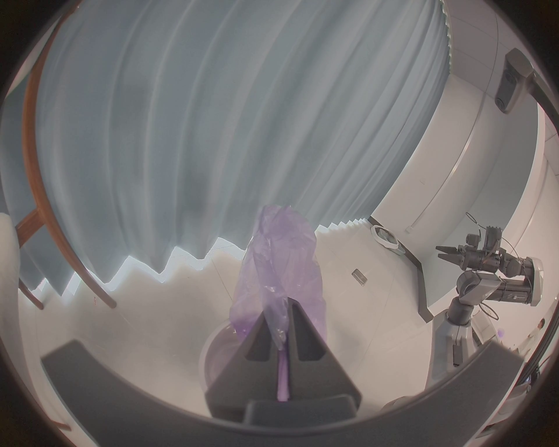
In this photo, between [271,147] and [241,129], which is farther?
[271,147]

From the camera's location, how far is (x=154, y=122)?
0.602ft

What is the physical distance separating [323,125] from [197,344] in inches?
33.86

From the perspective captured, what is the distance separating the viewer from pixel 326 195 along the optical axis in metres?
0.854

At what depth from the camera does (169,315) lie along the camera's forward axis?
35.6cm

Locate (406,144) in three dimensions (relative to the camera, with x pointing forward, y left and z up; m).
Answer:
(1.038, -1.176, 0.736)

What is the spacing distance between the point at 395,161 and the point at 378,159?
0.447 m

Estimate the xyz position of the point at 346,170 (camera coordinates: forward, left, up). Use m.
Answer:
(0.793, -0.384, 0.300)

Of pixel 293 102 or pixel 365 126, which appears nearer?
pixel 293 102

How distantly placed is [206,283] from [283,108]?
63.9cm

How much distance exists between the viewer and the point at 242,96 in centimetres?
25.0

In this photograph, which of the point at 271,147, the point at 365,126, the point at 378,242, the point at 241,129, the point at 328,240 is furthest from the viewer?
the point at 378,242

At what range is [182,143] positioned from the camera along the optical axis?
0.298 metres

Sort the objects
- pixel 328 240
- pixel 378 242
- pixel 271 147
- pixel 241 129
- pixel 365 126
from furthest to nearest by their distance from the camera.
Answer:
pixel 378 242 > pixel 328 240 > pixel 365 126 > pixel 271 147 > pixel 241 129

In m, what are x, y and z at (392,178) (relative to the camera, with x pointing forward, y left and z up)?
(1.395, -1.246, 0.494)

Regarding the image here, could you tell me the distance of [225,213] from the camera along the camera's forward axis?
1.829ft

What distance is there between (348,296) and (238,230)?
2.228 ft

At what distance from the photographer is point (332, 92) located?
0.438 metres

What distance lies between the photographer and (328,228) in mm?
1271

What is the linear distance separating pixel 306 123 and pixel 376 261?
1.296 m

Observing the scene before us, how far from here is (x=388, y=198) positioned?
173.0cm

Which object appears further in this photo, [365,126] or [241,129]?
[365,126]

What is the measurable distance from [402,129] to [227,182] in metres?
1.311
